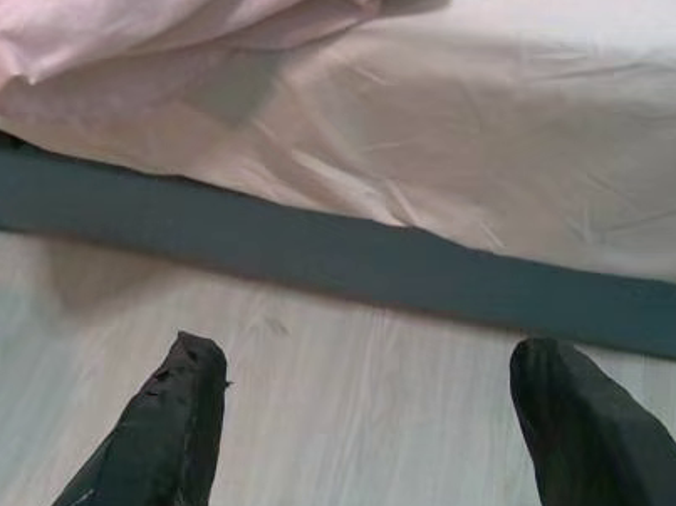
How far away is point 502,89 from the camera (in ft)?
1.78

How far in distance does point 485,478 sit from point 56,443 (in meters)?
0.50

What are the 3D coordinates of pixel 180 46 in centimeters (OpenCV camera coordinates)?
(-11.6, -15.1, 50.8)

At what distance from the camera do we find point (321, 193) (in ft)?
2.18

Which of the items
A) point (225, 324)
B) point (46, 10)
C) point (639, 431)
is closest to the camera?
point (639, 431)

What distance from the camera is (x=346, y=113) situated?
591mm

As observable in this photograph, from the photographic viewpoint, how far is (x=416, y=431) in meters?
0.78

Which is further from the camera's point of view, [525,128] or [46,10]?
[525,128]

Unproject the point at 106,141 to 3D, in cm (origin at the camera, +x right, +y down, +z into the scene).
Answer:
(-23.0, -11.0, 67.8)

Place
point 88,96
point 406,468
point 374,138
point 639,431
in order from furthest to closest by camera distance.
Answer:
point 406,468
point 374,138
point 88,96
point 639,431

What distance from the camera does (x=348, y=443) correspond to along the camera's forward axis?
2.549ft

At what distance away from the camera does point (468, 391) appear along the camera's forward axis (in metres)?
0.81

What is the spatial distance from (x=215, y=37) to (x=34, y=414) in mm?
543

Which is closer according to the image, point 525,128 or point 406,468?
point 525,128

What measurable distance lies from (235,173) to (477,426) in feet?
1.29

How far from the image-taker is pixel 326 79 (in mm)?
571

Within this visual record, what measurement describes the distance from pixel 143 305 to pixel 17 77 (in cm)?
48.7

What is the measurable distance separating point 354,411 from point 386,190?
0.29 meters

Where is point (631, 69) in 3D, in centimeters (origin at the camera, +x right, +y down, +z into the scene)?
(21.1, -13.2, 51.8)

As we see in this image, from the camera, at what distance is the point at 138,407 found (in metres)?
0.08

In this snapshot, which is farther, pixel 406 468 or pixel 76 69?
pixel 406 468

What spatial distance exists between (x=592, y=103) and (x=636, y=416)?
498mm

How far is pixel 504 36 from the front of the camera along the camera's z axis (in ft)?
1.74
